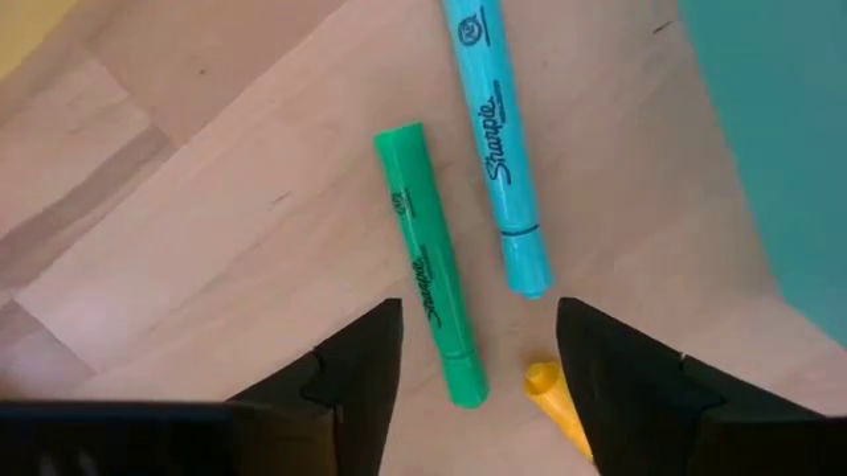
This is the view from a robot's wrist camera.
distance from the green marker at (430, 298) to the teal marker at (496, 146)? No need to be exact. 0.07 meters
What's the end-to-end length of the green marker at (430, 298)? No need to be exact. 0.12 meters
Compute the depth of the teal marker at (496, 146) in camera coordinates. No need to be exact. 0.15 meters
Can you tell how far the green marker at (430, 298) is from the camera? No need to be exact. 0.18 meters
